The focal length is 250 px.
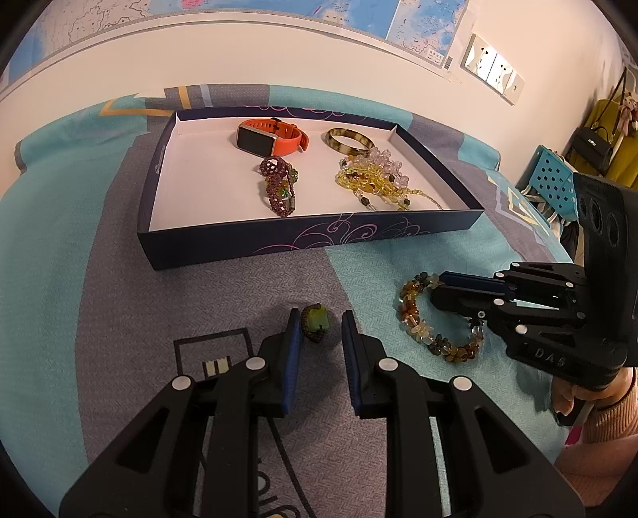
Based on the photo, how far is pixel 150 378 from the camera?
0.280ft

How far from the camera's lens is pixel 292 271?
0.483 feet

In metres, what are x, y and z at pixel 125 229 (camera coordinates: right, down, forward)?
(-0.137, -0.019, 0.130)

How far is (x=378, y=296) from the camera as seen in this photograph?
15.1cm

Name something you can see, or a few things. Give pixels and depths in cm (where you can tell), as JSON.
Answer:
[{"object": "tortoiseshell bangle", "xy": [349, 141]}, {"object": "navy box", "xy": [280, 239], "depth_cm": 14.2}, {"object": "purple bead bracelet", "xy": [280, 183]}, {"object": "orange watch", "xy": [271, 136], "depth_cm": 19.6}, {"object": "blue perforated crate", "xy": [552, 179]}]

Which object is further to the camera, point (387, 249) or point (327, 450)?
point (387, 249)

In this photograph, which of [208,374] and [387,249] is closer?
[208,374]

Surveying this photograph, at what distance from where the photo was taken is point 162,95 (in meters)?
0.210

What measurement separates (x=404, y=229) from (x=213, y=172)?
163 mm

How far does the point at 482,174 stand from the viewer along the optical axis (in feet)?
1.275

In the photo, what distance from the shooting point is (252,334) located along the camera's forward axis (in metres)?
0.116

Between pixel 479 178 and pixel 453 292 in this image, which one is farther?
pixel 479 178

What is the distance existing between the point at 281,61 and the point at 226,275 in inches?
11.82

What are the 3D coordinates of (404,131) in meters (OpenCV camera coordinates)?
(0.118, -0.176, 0.299)

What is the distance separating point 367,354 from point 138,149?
0.277 m

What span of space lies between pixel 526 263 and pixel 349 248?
14.9 cm

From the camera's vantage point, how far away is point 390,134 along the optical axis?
317mm

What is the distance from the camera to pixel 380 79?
12.25 inches
